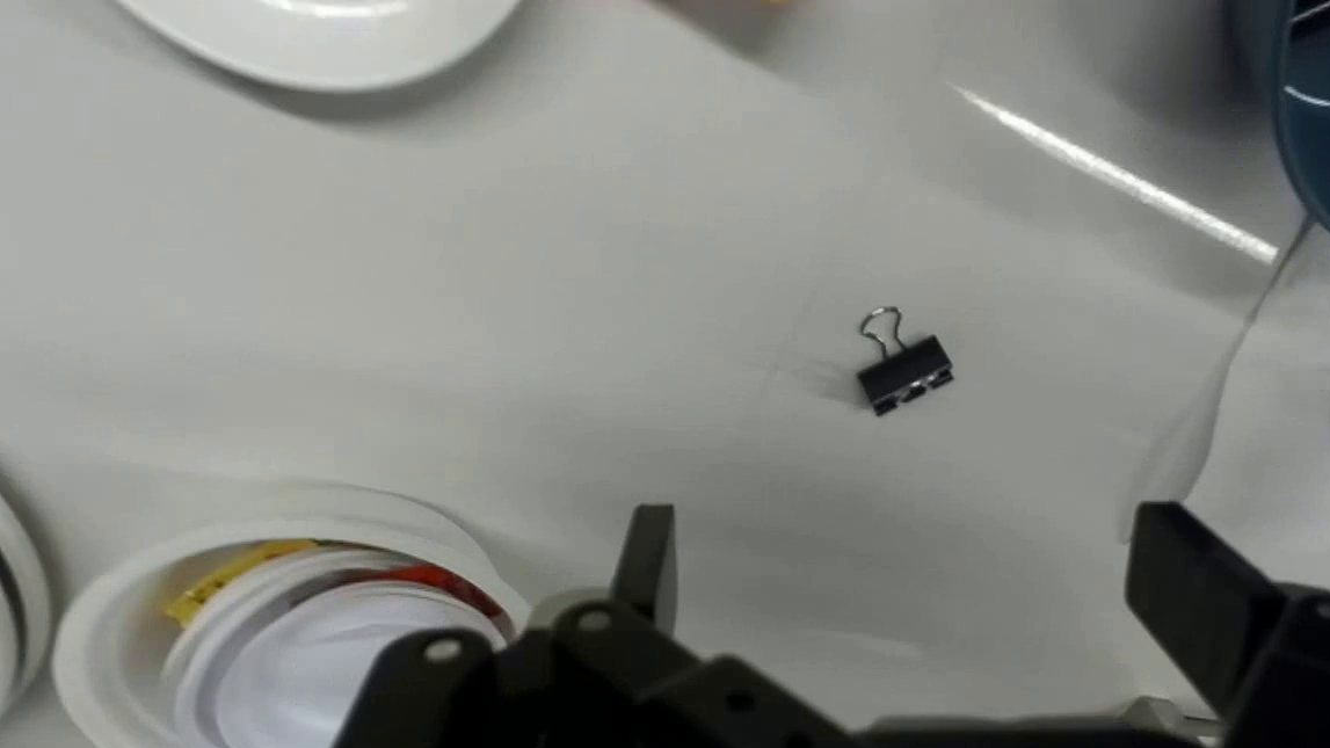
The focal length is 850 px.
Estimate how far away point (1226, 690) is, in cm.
12.8
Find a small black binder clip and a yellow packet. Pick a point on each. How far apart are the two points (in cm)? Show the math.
Small black binder clip: at (914, 372), depth ≈ 31.4 cm
Yellow packet: at (182, 607), depth ≈ 31.5 cm
Offset across the image ≈ 28.4 cm
Depth offset = 31.5 - 31.4 = 0.1 cm
Total distance = √(offset across the image² + depth offset²) = √(28.4² + 0.1²) = 28.4 cm
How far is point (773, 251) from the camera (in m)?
0.29
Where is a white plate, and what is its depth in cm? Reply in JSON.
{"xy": [311, 44], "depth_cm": 21.7}
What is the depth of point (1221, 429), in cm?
37.3
